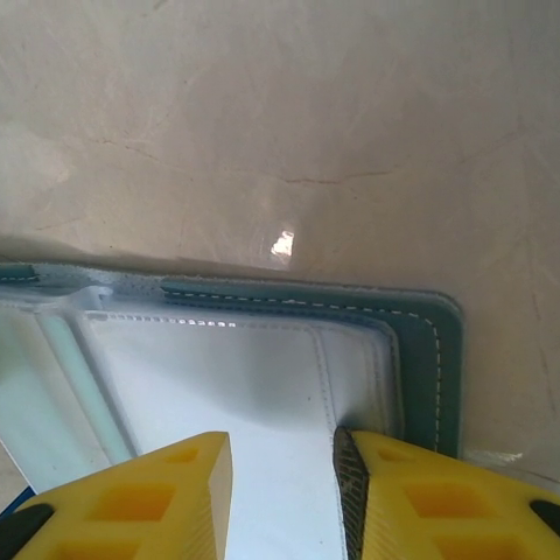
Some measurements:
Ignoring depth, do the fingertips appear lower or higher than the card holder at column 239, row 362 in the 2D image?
The fingertips are lower in the 2D image.
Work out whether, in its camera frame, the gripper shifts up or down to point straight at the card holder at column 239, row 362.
Needs to go up.
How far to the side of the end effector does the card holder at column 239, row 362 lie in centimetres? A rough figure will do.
Looks like 1 cm left.
